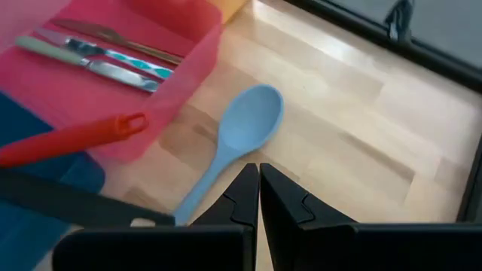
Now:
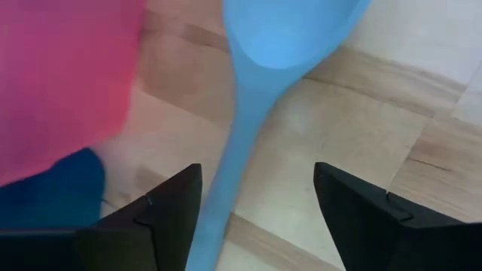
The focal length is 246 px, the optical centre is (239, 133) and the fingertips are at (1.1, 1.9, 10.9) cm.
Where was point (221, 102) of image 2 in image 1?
[202, 159]
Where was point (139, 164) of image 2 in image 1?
[135, 182]
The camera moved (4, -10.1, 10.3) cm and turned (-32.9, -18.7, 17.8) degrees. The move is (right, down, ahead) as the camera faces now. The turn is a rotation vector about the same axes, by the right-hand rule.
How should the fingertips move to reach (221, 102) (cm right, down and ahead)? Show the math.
Same point in image 1: (202, 159)
Lens distortion: small
Without the rotation = (202, 159) rotated by (32.9, 18.7, -17.8) degrees = (271, 7)
Shift in y = 7 - 102 = -95 px
Pixels from centre = 7 - 133 = -126 px
Depth = (focal length * move down - pixels from centre * move ahead) / shift = (246 * (-10.1) - (-126) * 10.3) / (-95) = (-2484.6 - (-1297.8)) / (-95) = -1186.8 / (-95) = 12.5 cm
Right of the camera = (x - centre x) * depth / focal length = (221 - 239) * 12.5 / 246 = -0.9 cm
Down from the camera = (y - centre y) * depth / focal length = (102 - 133) * 12.5 / 246 = -1.6 cm
From the fingertips = (right, down, depth) - fingertips = (-0.9, -1.6, 12.5) - (1.1, 1.9, 10.9) = (-2.0, -3.5, 1.6) cm
Would the fingertips close on that exact spot? no
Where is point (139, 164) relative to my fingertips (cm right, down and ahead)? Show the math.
Same point in image 1: (135, 182)
Lens distortion: small
Without the rotation = (135, 182) rotated by (32.9, 18.7, -17.8) degrees = (217, 55)
Shift in y = 55 - 164 = -109 px
Pixels from centre = 55 - 133 = -78 px
Depth = (focal length * move down - pixels from centre * move ahead) / shift = (246 * (-10.1) - (-78) * 10.3) / (-109) = (-2484.6 - (-803.4)) / (-109) = -1681.2 / (-109) = 15.4 cm
Right of the camera = (x - centre x) * depth / focal length = (139 - 239) * 15.4 / 246 = -6.3 cm
Down from the camera = (y - centre y) * depth / focal length = (164 - 133) * 15.4 / 246 = 1.9 cm
From the fingertips = (right, down, depth) - fingertips = (-6.3, 1.9, 15.4) - (1.1, 1.9, 10.9) = (-7.4, 0.0, 4.5) cm
Would the fingertips close on that exact spot? no
